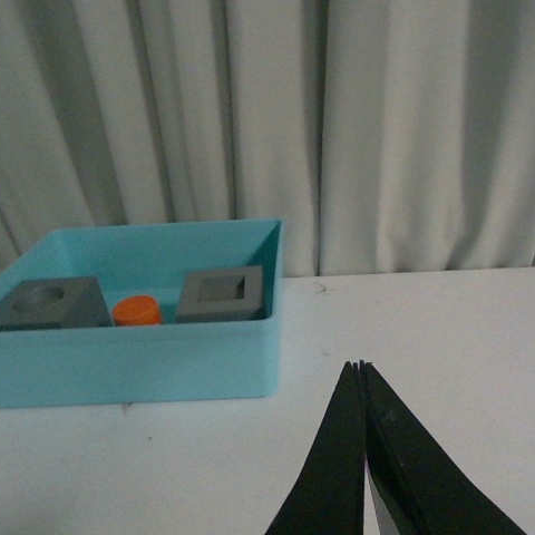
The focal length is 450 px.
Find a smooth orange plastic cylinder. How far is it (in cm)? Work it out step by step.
Position in the image: (134, 311)
Edges: (112, 312), (158, 309)
Apparent span = sqrt((158 - 112)^2 + (312 - 309)^2) = 46 px
Real span ≈ 4.7 cm
Depth = focal length * real span / apparent span = 450 * 4.7 / 46 = 46.0 cm
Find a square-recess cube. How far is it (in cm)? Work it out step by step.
Position in the image: (216, 294)
Edges: (181, 296), (262, 292)
Apparent span = sqrt((262 - 181)^2 + (296 - 292)^2) = 81 px
Real span ≈ 8.7 cm
Depth = focal length * real span / apparent span = 450 * 8.7 / 81 = 48.3 cm
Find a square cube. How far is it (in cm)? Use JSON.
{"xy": [45, 303], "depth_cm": 49.7}
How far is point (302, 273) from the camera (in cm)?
66.9
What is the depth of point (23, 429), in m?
0.435
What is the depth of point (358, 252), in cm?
64.6
